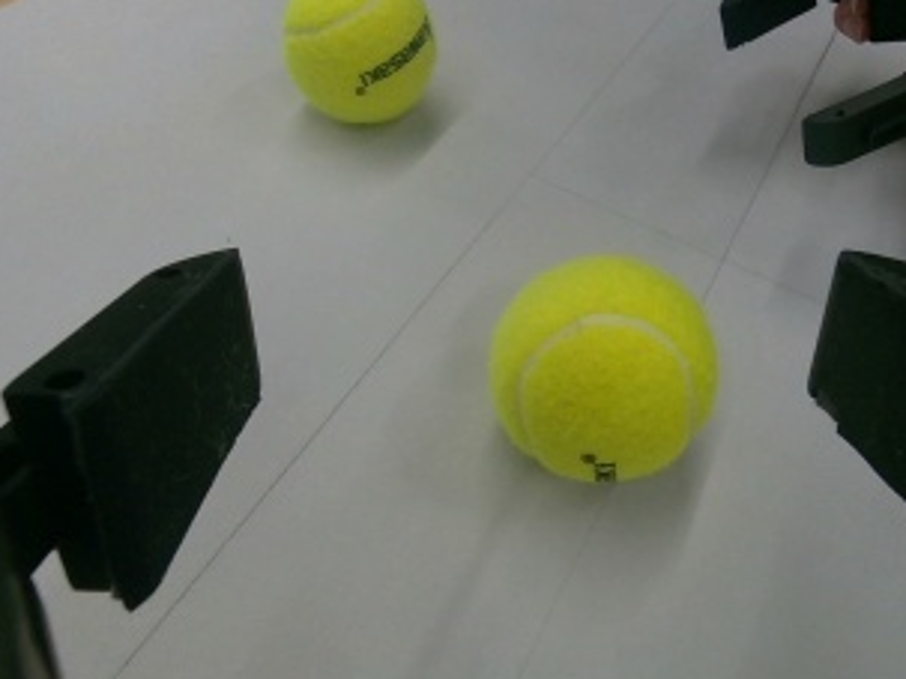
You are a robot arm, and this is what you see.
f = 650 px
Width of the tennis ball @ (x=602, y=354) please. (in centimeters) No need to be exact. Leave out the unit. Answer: 6
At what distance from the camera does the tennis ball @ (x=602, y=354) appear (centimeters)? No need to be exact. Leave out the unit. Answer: 17
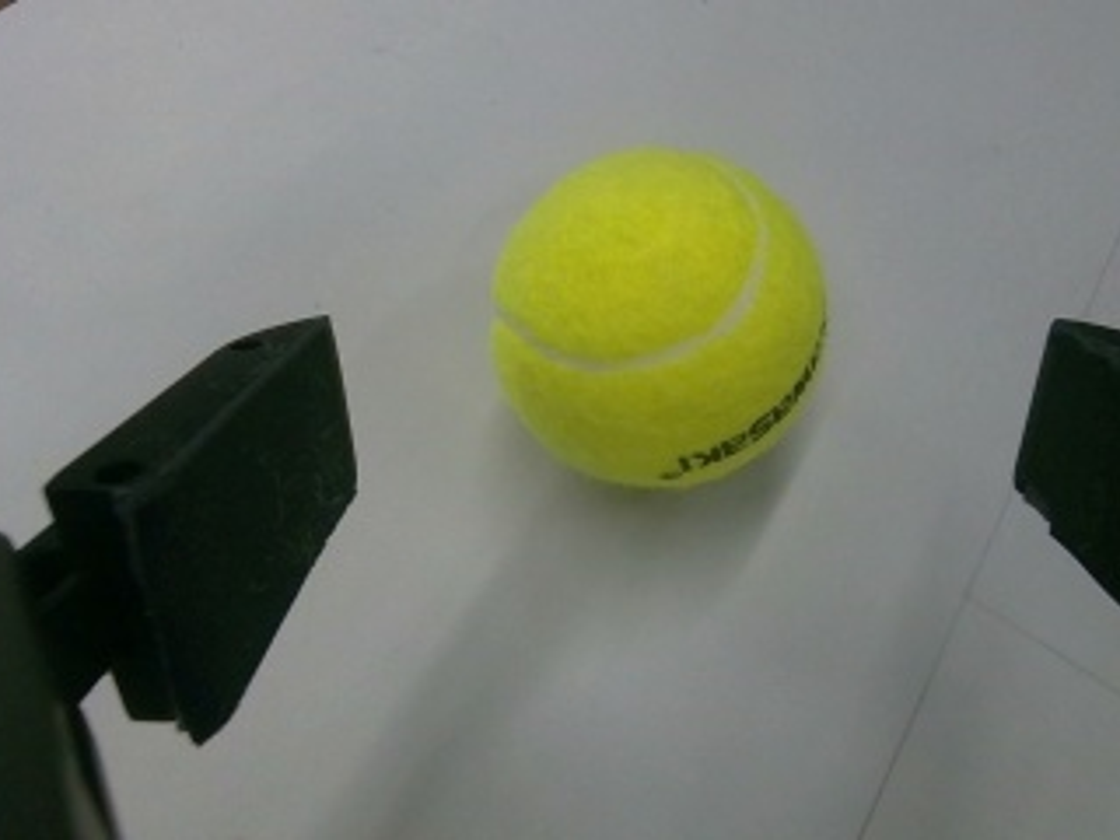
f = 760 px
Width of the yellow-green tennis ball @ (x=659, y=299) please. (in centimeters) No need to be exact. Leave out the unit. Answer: 6
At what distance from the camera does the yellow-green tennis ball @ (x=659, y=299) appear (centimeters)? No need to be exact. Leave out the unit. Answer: 12
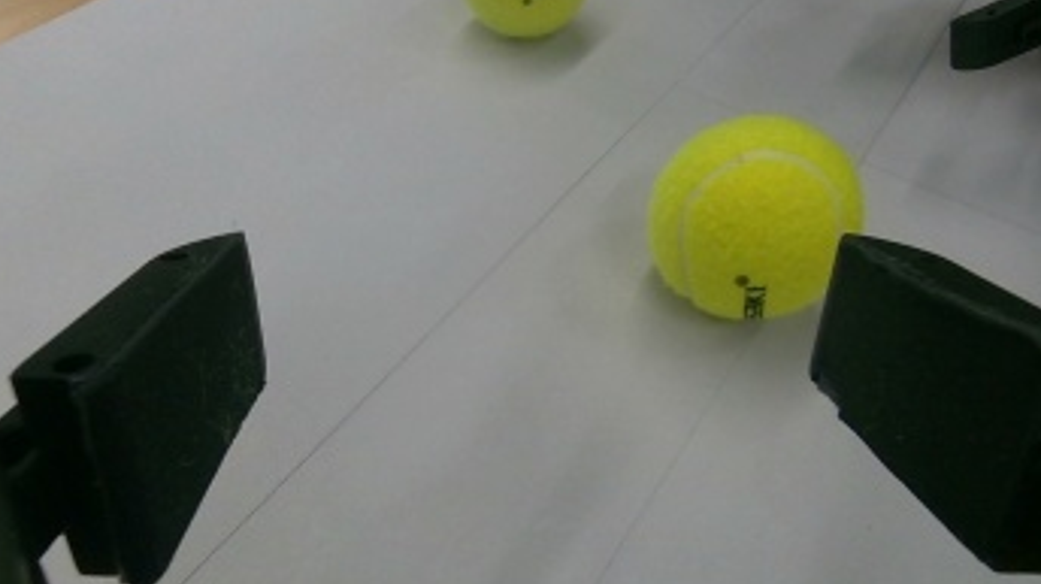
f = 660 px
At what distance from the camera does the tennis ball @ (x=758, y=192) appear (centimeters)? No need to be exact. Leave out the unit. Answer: 19
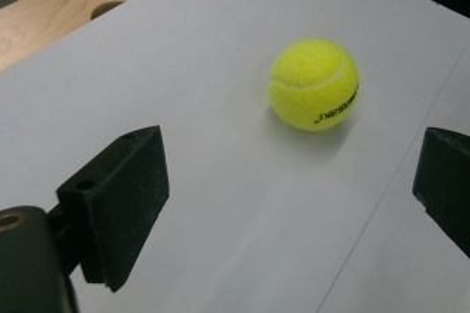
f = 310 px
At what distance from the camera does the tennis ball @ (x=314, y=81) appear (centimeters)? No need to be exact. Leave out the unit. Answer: 20
